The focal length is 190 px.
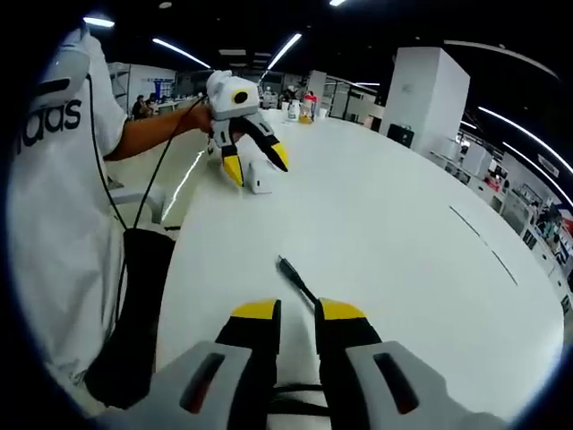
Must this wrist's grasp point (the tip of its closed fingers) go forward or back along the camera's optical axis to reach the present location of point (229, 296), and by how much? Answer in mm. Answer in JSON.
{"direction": "forward", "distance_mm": 20}

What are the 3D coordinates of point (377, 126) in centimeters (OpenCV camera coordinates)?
(134.5, -155.4, 272.4)

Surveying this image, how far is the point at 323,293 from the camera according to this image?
0.550 ft

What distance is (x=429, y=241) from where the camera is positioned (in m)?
0.271

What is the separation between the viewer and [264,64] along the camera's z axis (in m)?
4.577

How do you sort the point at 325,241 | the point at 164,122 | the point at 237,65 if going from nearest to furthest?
the point at 325,241
the point at 164,122
the point at 237,65

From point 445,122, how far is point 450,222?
364.4 cm

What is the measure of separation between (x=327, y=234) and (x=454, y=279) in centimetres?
20.8

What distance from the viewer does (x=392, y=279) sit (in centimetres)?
19.1

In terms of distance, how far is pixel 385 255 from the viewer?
0.742ft

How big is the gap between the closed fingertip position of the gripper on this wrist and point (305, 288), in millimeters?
38

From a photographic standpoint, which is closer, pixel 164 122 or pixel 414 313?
pixel 414 313

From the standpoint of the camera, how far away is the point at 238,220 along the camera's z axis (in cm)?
24.4

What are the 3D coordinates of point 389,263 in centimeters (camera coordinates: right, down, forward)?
(11.6, 5.6, 21.4)

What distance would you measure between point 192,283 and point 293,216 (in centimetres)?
16.8

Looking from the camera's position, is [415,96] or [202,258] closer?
[202,258]

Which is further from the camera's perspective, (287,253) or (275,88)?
(275,88)

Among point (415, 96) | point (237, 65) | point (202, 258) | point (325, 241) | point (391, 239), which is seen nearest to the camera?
point (202, 258)

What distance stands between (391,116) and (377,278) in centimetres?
313.7

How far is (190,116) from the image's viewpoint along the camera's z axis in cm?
29.3

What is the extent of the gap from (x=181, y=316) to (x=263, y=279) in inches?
3.36

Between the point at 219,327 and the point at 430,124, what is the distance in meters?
3.660

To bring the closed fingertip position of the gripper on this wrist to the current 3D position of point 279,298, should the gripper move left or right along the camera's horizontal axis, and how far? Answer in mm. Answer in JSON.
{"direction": "left", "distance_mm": 27}

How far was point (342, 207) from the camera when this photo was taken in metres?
0.322

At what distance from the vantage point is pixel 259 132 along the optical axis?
30.7 cm

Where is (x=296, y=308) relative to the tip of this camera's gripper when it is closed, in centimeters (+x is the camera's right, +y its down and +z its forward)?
(-1.2, 2.2, 2.2)

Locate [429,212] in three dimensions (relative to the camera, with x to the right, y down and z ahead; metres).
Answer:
(0.322, -0.015, 0.382)
